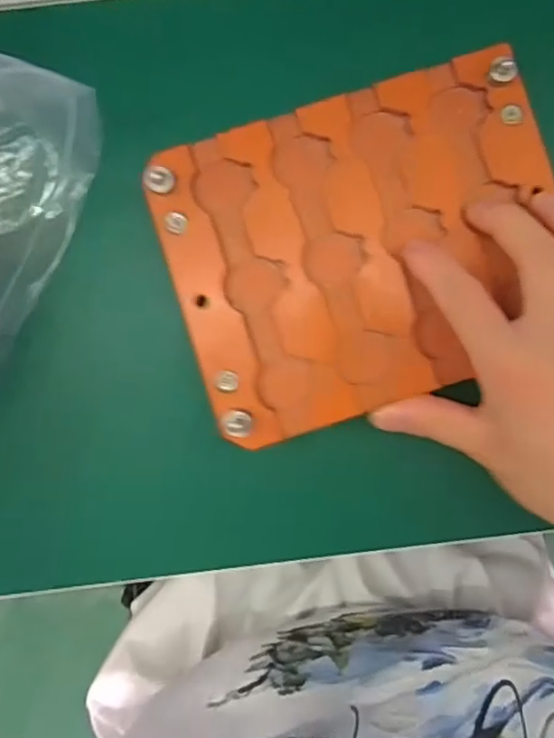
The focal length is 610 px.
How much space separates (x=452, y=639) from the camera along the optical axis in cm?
33.5

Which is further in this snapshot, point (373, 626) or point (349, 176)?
point (373, 626)

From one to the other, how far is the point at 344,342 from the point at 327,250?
4.6cm

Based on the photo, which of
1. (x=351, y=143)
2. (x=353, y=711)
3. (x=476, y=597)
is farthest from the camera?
(x=476, y=597)

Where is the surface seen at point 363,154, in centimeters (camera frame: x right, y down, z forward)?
(4.3, -10.5, 28.5)

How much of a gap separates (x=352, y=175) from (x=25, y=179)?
0.155 metres

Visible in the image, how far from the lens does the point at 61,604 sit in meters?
1.113

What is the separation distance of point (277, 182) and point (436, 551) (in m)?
0.270

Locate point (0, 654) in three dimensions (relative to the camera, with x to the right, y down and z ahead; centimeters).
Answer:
(-45.0, 46.2, 109.7)

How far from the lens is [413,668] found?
0.328 meters

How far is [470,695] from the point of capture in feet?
1.002

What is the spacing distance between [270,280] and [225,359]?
44 mm

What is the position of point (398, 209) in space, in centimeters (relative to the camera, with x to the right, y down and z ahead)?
(5.9, -7.8, 28.6)

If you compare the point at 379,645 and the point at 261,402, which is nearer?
the point at 261,402

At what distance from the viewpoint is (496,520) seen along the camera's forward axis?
0.284 metres

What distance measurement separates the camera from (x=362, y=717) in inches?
12.29

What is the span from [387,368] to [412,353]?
0.56 inches

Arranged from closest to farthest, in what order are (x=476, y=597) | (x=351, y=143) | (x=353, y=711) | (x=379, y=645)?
(x=351, y=143) → (x=353, y=711) → (x=379, y=645) → (x=476, y=597)

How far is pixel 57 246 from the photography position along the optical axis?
0.302 m

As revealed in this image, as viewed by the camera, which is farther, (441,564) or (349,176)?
(441,564)

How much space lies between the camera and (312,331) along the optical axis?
29.7 cm

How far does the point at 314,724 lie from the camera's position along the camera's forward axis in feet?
1.024

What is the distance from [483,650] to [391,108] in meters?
0.280
